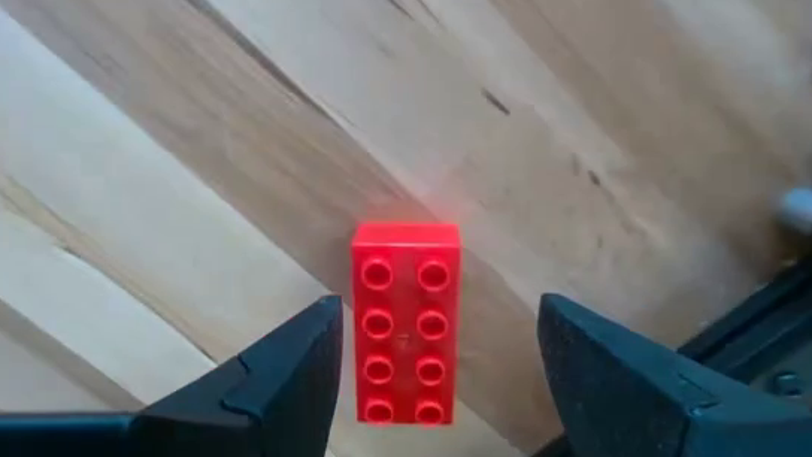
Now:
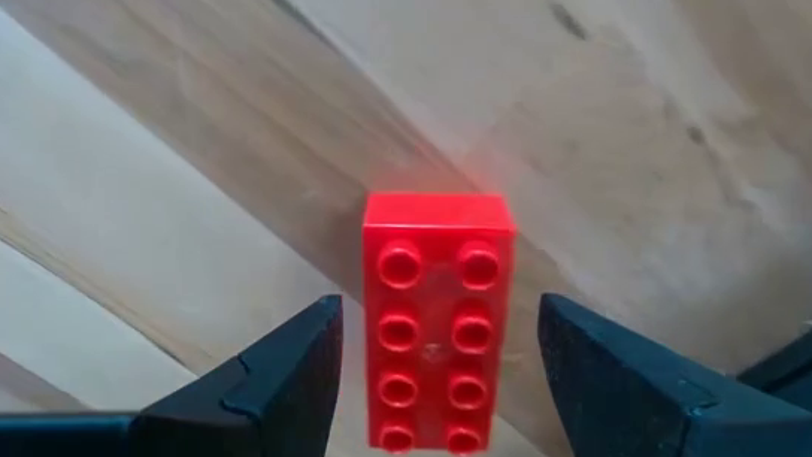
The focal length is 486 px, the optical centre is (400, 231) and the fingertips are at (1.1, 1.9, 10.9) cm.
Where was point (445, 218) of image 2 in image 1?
[413, 240]
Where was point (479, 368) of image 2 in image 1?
[439, 351]
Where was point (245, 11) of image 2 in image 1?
[272, 98]
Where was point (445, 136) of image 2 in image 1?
[413, 181]
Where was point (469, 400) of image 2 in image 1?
[432, 378]
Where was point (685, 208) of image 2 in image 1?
[593, 234]
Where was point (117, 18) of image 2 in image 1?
[183, 104]
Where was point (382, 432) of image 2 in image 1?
[367, 405]
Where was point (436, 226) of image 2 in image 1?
[406, 245]
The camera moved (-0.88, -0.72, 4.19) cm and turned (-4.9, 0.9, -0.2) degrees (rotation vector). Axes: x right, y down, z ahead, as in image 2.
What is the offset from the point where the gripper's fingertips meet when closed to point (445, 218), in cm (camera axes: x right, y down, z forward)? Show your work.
Same point in image 1: (413, 240)
Lens distortion: small
With the camera's turn undone = (413, 240) rotated by (4.9, -0.9, 0.2) degrees = (405, 198)
Shift in x = 405 - 445 = -40 px
Pixels from centre = 405 - 400 = 5 px
Depth = (focal length * move right - pixels from centre * move ahead) / shift = (486 * (-0.88) - 5 * 4.19) / (-40) = (-427.68 - 20.95) / (-40) = -448.63 / (-40) = 11.2 cm
Right of the camera = (x - centre x) * depth / focal length = (445 - 400) * 11.2 / 486 = 1.0 cm
Down from the camera = (y - centre y) * depth / focal length = (218 - 231) * 11.2 / 486 = -0.3 cm
From the fingertips = (right, down, depth) - fingertips = (1.0, -0.3, 11.2) - (1.1, 1.9, 10.9) = (-0.1, -2.2, 0.3) cm
Between the fingers? no
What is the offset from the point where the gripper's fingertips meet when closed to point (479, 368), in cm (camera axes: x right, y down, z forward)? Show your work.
Same point in image 1: (439, 351)
Lens distortion: small
With the camera's turn undone = (439, 351) rotated by (4.9, -0.9, 0.2) degrees = (430, 308)
Shift in y = 308 - 368 = -60 px
Pixels from centre = 308 - 231 = 77 px
Depth = (focal length * move down - pixels from centre * move ahead) / shift = (486 * (-0.72) - 77 * 4.19) / (-60) = (-349.92 - 322.63) / (-60) = -672.55 / (-60) = 11.2 cm
Right of the camera = (x - centre x) * depth / focal length = (479 - 400) * 11.2 / 486 = 1.8 cm
Down from the camera = (y - centre y) * depth / focal length = (368 - 231) * 11.2 / 486 = 3.2 cm
From the fingertips = (right, down, depth) - fingertips = (1.8, 3.2, 11.2) - (1.1, 1.9, 10.9) = (0.7, 1.3, 0.3) cm
Between the fingers? maybe
